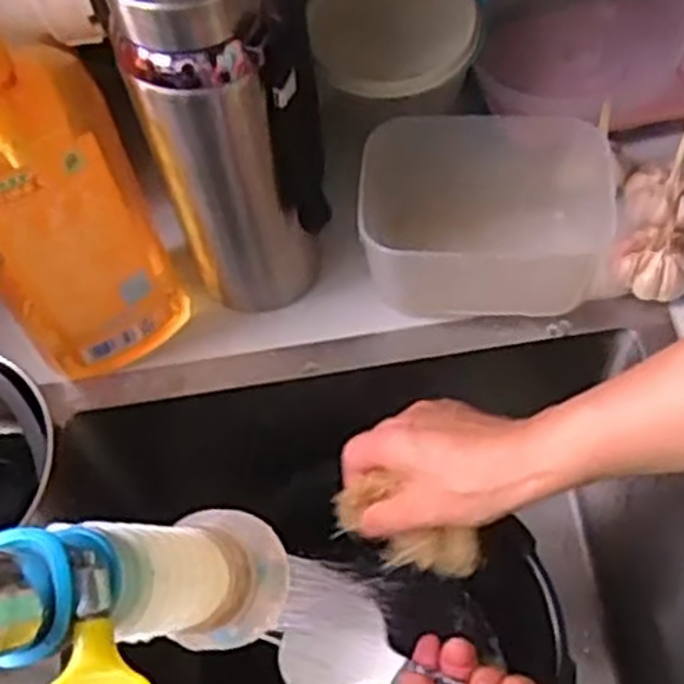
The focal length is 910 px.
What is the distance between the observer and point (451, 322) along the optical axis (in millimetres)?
567

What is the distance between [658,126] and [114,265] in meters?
0.377

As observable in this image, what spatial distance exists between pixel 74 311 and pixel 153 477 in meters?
0.124

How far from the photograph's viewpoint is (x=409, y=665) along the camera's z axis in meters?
0.486

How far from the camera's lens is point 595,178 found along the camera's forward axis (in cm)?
59.1

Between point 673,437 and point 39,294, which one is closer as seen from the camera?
point 673,437

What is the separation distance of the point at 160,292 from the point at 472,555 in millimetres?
238

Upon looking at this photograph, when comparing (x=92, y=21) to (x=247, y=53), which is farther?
(x=92, y=21)

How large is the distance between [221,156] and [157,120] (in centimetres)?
4.1

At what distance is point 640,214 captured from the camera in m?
0.589

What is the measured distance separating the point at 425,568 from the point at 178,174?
0.256 metres

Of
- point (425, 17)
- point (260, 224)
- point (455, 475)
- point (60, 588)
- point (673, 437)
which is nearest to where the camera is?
point (60, 588)

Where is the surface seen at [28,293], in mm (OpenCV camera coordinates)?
(-167, -26, 495)

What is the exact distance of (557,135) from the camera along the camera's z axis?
0.578m

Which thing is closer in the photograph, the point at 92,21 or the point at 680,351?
the point at 680,351

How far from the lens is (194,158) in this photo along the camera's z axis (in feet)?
1.545

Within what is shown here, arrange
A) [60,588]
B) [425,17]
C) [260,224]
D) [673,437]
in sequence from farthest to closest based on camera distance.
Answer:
[425,17] → [260,224] → [673,437] → [60,588]

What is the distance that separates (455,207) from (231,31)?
0.234m

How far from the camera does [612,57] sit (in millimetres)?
634

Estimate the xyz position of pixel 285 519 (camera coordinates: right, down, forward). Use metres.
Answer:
(-0.037, 0.118, 0.601)

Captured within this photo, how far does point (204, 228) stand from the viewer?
0.517 m

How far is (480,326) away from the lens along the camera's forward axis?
564 millimetres

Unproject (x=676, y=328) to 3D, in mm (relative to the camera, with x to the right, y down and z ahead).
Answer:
(210, -9, 564)
